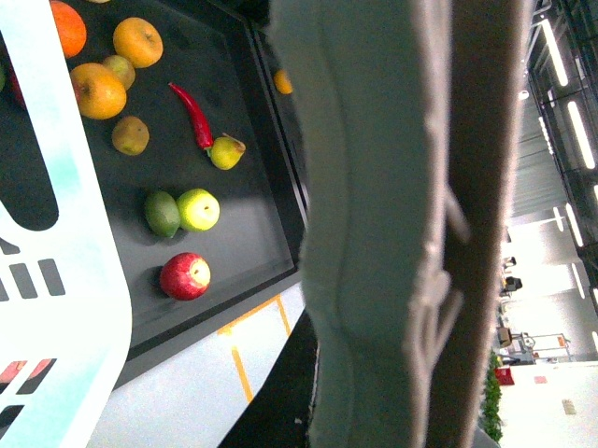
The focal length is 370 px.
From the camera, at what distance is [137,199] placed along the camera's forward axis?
0.617 metres

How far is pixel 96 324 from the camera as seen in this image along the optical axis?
21.1 centimetres

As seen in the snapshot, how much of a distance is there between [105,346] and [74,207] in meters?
0.076

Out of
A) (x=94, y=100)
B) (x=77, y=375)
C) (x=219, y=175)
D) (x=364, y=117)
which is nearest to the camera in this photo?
(x=364, y=117)

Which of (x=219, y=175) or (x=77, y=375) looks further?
(x=219, y=175)

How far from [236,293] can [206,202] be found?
210 millimetres

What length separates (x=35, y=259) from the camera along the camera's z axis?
21.0cm

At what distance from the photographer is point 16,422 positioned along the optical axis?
0.181 metres

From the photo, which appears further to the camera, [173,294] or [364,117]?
[173,294]

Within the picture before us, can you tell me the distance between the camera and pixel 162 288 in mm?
608

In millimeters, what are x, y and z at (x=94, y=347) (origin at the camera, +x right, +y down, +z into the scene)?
(-112, 66, 203)

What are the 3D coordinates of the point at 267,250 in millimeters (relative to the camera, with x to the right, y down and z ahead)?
(-75, 55, 909)

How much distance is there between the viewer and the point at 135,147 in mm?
602

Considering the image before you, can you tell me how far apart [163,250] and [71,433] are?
0.490 meters

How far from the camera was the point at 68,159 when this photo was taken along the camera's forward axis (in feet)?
0.604

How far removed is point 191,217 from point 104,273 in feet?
1.496

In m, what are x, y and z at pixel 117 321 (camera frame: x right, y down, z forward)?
(-0.102, 0.053, 0.208)

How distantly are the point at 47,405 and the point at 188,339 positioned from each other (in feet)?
1.425

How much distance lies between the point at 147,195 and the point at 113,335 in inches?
18.61

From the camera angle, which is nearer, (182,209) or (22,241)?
(22,241)

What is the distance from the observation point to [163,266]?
62.9 cm

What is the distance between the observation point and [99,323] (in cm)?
21.2

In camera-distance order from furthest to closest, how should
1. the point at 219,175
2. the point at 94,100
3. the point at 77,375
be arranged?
1. the point at 219,175
2. the point at 94,100
3. the point at 77,375
